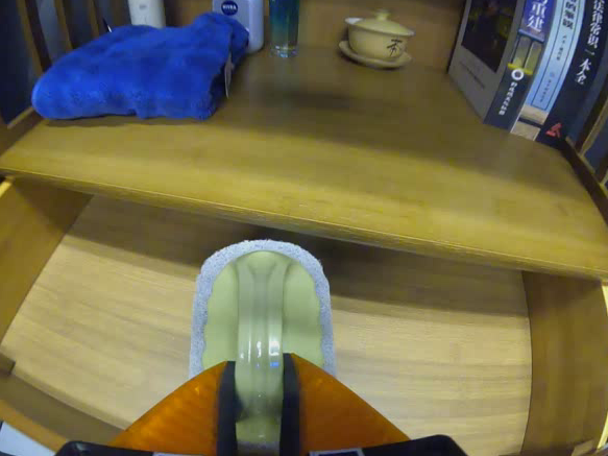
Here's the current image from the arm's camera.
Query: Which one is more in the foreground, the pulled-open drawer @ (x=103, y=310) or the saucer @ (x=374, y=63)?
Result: pulled-open drawer
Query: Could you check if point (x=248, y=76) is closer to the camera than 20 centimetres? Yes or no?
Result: No
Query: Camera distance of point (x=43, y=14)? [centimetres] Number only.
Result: 17.6
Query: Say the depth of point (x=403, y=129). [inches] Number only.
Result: 9.8
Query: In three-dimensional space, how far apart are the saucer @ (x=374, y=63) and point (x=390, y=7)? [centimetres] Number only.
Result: 12.8
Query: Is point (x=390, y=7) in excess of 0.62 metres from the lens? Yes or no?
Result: No
